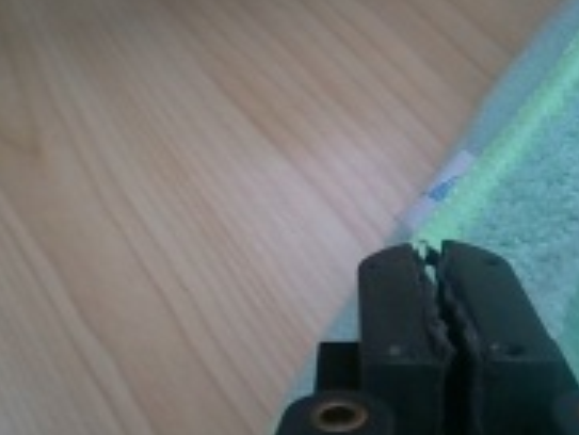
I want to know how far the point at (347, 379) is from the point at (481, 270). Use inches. Approx. 1.0 inches
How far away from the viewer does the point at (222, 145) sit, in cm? Approx. 19.9 centimeters
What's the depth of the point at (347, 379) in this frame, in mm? Approx. 82 millimeters
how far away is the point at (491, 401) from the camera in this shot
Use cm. Approx. 7.1 centimeters
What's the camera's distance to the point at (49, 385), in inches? Approx. 6.6 inches
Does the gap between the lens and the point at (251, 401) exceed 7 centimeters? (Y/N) Y
